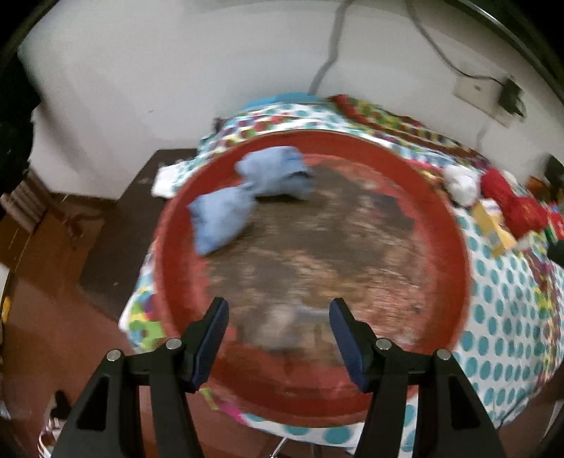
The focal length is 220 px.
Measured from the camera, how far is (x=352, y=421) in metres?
0.106

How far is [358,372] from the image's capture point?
6.7cm

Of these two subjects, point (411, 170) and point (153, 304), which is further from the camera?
point (411, 170)

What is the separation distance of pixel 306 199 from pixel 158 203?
38.8cm

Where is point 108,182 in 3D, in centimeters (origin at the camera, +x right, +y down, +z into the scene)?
(-90.1, -32.3, 85.8)

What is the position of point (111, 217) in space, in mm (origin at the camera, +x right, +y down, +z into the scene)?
(-451, -68, 456)

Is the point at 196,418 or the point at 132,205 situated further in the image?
the point at 196,418

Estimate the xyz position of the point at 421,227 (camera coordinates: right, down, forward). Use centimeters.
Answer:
(17.8, -1.9, 22.7)

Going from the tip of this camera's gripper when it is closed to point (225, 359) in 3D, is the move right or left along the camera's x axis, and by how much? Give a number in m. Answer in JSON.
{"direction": "left", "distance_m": 0.046}

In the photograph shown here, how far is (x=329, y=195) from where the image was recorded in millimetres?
255

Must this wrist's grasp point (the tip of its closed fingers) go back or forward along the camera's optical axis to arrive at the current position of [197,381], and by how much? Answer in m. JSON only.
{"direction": "back", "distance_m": 0.068}

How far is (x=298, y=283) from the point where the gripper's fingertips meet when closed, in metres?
0.074

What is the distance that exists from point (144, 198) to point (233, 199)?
426 mm

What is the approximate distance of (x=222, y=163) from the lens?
0.251 m

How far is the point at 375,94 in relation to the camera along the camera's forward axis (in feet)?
1.061

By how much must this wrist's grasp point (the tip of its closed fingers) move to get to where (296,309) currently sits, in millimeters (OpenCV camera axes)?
(17, 26, 59)

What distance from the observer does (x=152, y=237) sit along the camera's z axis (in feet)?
1.357

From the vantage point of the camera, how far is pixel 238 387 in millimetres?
135

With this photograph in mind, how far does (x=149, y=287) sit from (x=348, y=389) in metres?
0.222

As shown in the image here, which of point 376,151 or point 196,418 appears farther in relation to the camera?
point 196,418

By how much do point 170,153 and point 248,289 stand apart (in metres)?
0.569

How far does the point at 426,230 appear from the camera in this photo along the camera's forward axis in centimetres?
22.3

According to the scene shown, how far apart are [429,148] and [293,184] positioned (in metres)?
0.316

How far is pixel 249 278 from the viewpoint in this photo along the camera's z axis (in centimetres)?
20.7

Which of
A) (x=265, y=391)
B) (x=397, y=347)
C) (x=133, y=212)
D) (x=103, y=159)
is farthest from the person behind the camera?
(x=103, y=159)

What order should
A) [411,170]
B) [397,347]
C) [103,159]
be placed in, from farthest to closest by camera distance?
1. [103,159]
2. [411,170]
3. [397,347]

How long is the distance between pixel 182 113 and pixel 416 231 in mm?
592
